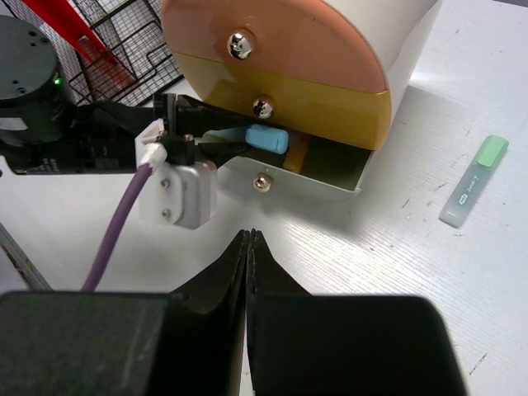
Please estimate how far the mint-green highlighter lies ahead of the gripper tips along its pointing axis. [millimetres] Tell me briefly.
Still 143 millimeters.

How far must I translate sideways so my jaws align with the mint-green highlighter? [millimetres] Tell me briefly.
Should be 223 millimeters right.

